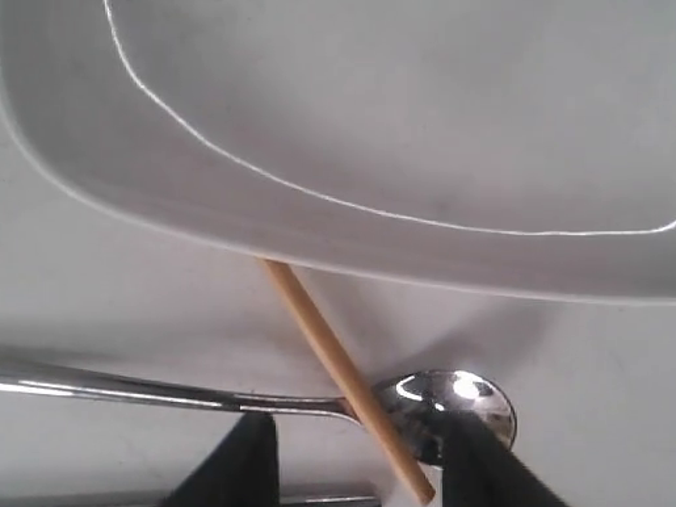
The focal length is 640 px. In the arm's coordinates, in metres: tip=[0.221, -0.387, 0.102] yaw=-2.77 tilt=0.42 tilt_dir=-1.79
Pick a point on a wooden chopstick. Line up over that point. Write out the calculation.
Wooden chopstick: pixel (326, 347)
Where the gripper would land: (300, 392)
Offset right in the picture ≈ 0.007 m
Offset up in the picture ≈ 0.013 m
Picture right, in the arm's axes = (cos(yaw), sin(yaw)) = (cos(-2.77), sin(-2.77)) = (-0.932, -0.363)
Picture up, in the arm's axes = (-sin(yaw), cos(yaw)) = (0.363, -0.932)
Move = offset right × picture right + offset up × picture up = 0.007 × (-0.932, -0.363) + 0.013 × (0.363, -0.932) = (-0.002, -0.015) m
New position = tip + move = (0.221, -0.387) + (-0.002, -0.015) = (0.219, -0.402) m
Distance to move = √((-0.002)² + (-0.015)²) = 0.015 m
Lined up before moving (within 0.02 m)? 0.015 < 0.02, so yes
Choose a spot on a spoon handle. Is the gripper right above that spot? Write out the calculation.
Spoon handle: pixel (0, 374)
Where the gripper would land: (300, 392)
Offset right in the picture ≈ -0.078 m
Offset up in the picture ≈ 0.008 m
Picture right, in the arm's axes = (cos(yaw), sin(yaw)) = (cos(-2.77), sin(-2.77)) = (-0.932, -0.363)
Picture up, in the arm's axes = (-sin(yaw), cos(yaw)) = (0.363, -0.932)
Move = offset right × picture right + offset up × picture up = -0.078 × (-0.932, -0.363) + 0.008 × (0.363, -0.932) = (0.076, 0.021) m
New position = tip + move = (0.221, -0.387) + (0.076, 0.021) = (0.297, -0.366) m
Distance to move = √(0.076² + 0.021²) = 0.079 m
Lined up (within 0.02 m)? 0.079 ≥ 0.02, so no
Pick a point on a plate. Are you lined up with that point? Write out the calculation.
Plate: pixel (574, 150)
Where the gripper would land: (300, 392)
Offset right in the picture ≈ 0.085 m
Offset up in the picture ≈ 0.072 m
Picture right, in the arm's axes = (cos(yaw), sin(yaw)) = (cos(-2.77), sin(-2.77)) = (-0.932, -0.363)
Picture up, in the arm's axes = (-sin(yaw), cos(yaw)) = (0.363, -0.932)
Move = offset right × picture right + offset up × picture up = 0.085 × (-0.932, -0.363) + 0.072 × (0.363, -0.932) = (-0.053, -0.098) m
New position = tip + move = (0.221, -0.387) + (-0.053, -0.098) = (0.168, -0.485) m
Distance to move = √((-0.053)² + (-0.098)²) = 0.111 m
Lined up (within 0.02 m)? 0.111 ≥ 0.02, so no
